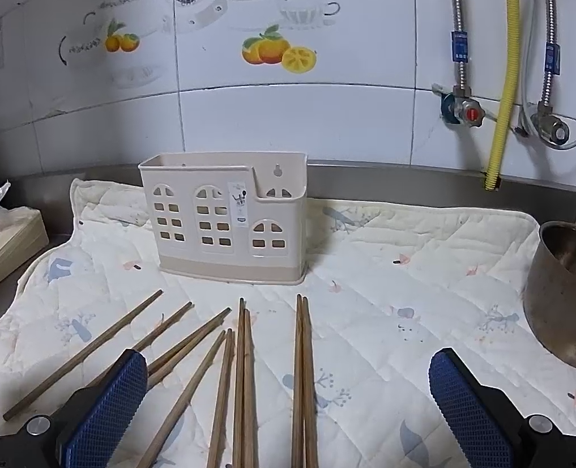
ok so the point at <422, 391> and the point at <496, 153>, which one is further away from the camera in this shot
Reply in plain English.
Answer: the point at <496, 153>
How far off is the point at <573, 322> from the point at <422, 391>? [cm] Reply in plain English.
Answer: 16.8 centimetres or so.
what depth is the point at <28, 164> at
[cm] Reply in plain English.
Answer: It's about 55.5 centimetres away.
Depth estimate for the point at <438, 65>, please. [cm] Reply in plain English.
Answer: Close to 39.5 centimetres.
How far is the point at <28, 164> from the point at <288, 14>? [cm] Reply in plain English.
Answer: That's roughly 56.5 centimetres.
